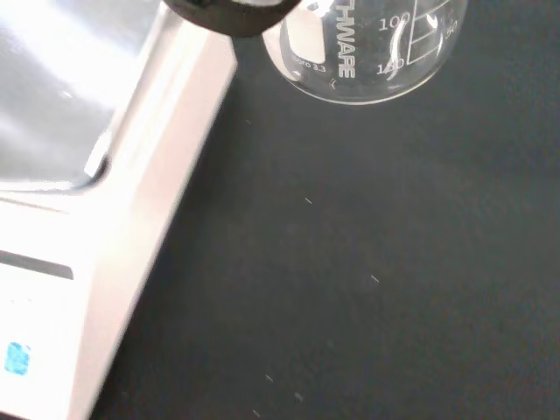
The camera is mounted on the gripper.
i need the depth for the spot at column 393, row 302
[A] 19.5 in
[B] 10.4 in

[B] 10.4 in

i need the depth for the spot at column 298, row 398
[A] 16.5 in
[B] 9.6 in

[B] 9.6 in

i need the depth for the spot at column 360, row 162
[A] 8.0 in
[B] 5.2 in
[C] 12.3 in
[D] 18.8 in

[C] 12.3 in

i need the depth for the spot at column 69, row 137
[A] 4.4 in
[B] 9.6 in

[B] 9.6 in

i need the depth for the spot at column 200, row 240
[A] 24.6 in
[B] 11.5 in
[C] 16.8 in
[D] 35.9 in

[B] 11.5 in

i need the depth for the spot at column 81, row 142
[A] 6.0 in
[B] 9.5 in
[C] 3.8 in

[B] 9.5 in

